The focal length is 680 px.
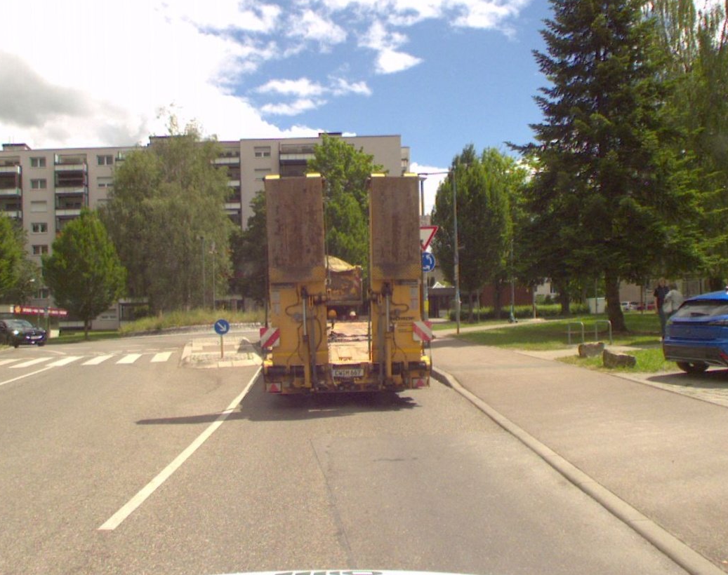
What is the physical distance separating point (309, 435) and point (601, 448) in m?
3.24

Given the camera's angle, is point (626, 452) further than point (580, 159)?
No

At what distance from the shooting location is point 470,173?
1527 inches

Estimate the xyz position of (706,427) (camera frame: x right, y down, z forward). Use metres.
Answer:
(3.67, 1.50, 7.57)

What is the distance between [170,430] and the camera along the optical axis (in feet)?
27.6

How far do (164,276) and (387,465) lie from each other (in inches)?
2301

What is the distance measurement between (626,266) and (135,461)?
18990 millimetres

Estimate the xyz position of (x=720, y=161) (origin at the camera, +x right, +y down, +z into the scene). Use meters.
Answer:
(13.88, -4.83, 27.99)

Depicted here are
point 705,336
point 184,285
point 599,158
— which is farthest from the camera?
point 184,285

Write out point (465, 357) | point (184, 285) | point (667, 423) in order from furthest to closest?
point (184, 285) → point (465, 357) → point (667, 423)

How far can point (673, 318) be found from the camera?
39.1ft

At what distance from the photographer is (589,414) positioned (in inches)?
353

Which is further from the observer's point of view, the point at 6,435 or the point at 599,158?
the point at 599,158

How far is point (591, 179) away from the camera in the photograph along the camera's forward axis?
2438 centimetres

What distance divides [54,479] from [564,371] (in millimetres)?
9840

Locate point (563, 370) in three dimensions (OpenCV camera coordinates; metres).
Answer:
(3.82, 1.61, 13.47)

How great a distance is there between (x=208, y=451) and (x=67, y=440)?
198cm

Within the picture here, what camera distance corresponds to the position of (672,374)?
1219 centimetres

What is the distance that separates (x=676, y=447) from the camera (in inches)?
267

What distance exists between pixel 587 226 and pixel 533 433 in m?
17.2

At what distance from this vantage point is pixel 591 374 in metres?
12.7

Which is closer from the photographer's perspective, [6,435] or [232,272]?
[6,435]

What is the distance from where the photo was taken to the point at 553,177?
24.2 metres
